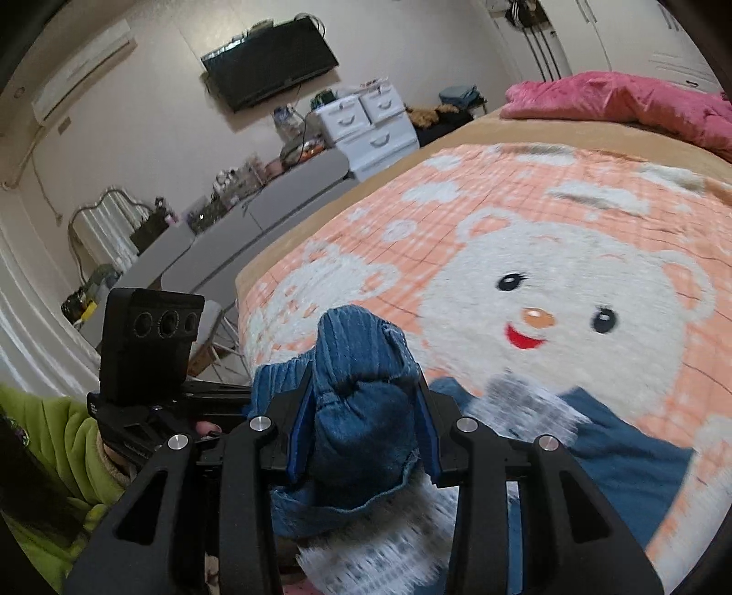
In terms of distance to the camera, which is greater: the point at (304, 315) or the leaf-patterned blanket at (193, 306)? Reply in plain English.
I can't find the leaf-patterned blanket in this picture.

